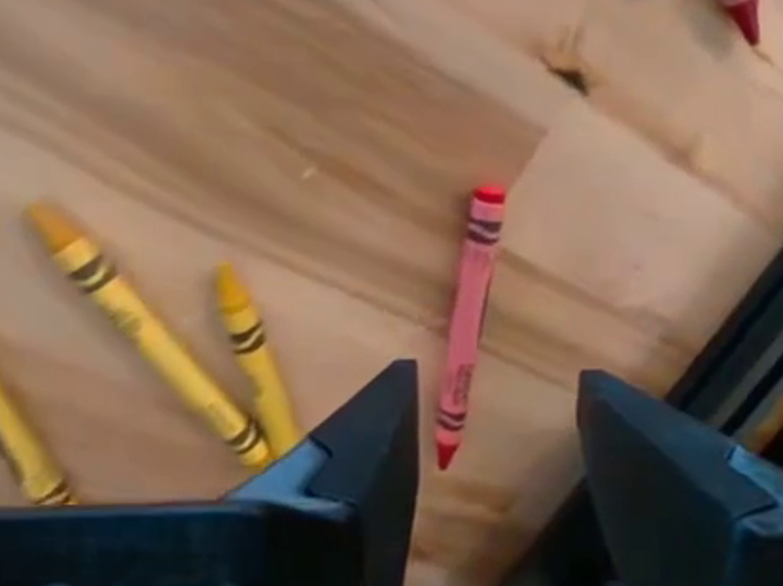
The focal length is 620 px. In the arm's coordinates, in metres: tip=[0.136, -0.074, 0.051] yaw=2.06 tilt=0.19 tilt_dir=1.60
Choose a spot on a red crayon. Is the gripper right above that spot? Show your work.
Red crayon: pixel (468, 320)
Where the gripper would land: (458, 256)
Gap right in the picture ~ 0.003 m
Gap up in the picture ~ -0.020 m
Picture right, in the arm's axes = (cos(yaw), sin(yaw)) = (cos(2.06), sin(2.06)) = (-0.470, 0.883)
Picture up, in the arm's axes = (-sin(yaw), cos(yaw)) = (-0.883, -0.470)
Move = gap right * picture right + gap up * picture up = 0.003 * (-0.470, 0.883) + (-0.020) * (-0.883, -0.470) = (0.016, 0.012) m
Target = tip + move = (0.136, -0.074) + (0.016, 0.012) = (0.152, -0.062) m
Length of the move = sqrt(0.016**2 + 0.012**2) = 0.02000 m
Lined up (within 0.02 m)? 0.02000 >= 0.02, so no
